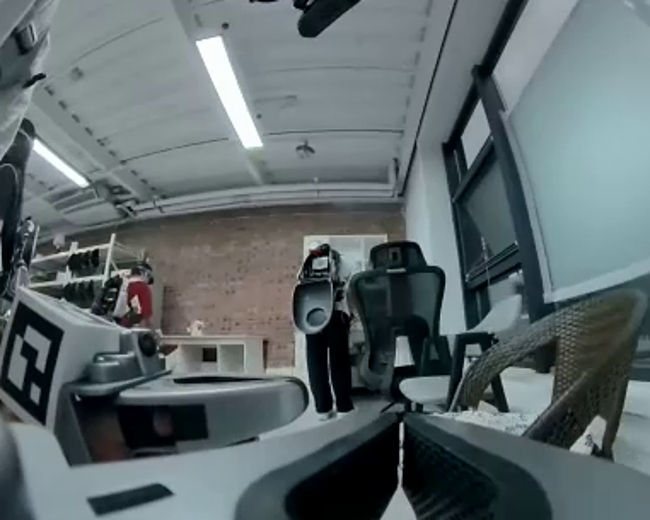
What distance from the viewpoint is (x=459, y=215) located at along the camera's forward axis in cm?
214.8

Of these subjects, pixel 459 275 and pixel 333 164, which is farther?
pixel 333 164

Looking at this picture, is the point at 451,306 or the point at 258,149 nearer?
the point at 451,306

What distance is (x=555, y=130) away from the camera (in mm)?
886

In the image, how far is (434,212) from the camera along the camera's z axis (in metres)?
2.259

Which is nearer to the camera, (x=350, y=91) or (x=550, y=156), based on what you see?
(x=550, y=156)

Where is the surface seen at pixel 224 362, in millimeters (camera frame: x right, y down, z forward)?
(-1136, 1071, 2734)

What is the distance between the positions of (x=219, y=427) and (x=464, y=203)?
2479mm

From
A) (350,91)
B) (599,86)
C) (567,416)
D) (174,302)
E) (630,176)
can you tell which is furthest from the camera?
(174,302)

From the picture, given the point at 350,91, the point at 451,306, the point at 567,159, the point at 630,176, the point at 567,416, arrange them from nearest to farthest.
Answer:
the point at 567,416 → the point at 630,176 → the point at 567,159 → the point at 451,306 → the point at 350,91

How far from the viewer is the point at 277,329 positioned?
3.295 metres

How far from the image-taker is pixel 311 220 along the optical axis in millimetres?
3704

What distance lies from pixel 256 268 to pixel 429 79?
9.666ft

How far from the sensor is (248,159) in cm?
320.7

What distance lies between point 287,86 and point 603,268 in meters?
2.823

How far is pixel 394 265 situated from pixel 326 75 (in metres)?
2.001

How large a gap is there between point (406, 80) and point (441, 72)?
474mm

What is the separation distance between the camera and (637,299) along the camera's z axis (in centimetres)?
20.3

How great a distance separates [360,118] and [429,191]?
113.5cm

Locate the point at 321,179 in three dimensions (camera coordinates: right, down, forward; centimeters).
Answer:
(-7.6, -116.8, 381.4)

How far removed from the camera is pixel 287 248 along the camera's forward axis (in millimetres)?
3622

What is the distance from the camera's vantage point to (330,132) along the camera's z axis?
2925 mm

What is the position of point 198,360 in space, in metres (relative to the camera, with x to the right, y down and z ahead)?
(-1.646, 1.207, 3.142)
